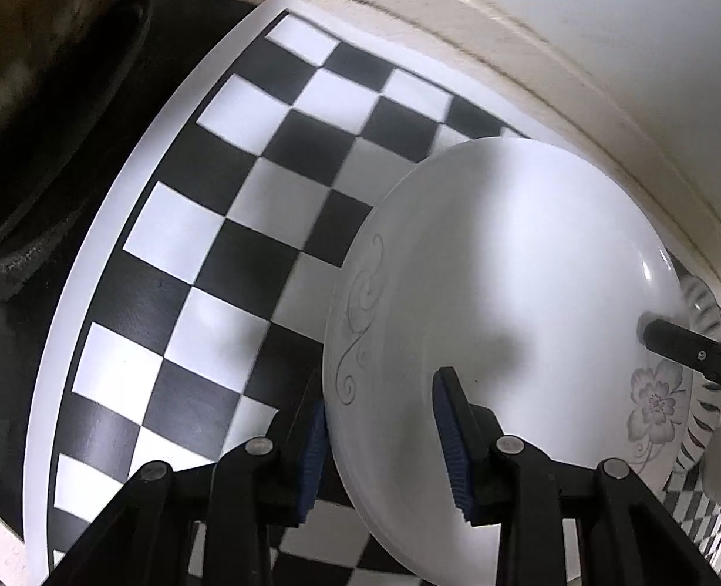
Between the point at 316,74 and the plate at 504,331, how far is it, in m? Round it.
About 0.20 meters
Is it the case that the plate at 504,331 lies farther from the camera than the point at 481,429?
Yes
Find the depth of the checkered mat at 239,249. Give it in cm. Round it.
About 19 centimeters
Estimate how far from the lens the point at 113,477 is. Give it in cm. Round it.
About 15 centimeters
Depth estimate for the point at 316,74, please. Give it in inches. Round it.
About 8 inches
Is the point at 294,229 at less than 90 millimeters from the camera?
No
